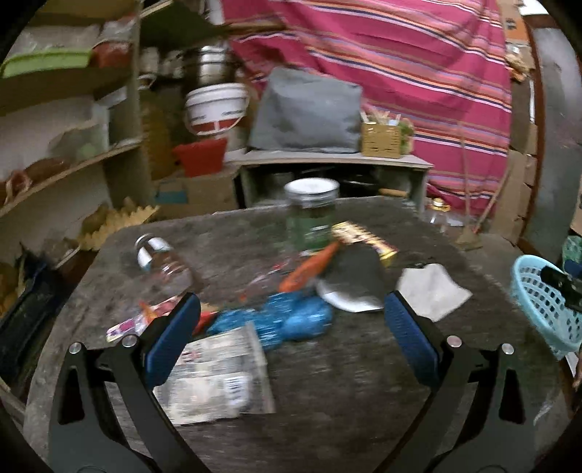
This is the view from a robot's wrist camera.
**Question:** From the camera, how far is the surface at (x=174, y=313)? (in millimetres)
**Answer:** around 82 mm

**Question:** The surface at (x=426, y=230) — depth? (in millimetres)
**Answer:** around 386 mm

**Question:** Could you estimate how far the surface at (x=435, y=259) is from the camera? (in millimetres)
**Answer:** around 307 mm

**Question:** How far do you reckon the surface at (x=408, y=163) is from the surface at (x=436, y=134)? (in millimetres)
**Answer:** around 611 mm

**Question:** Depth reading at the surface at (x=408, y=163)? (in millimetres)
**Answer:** around 742 mm

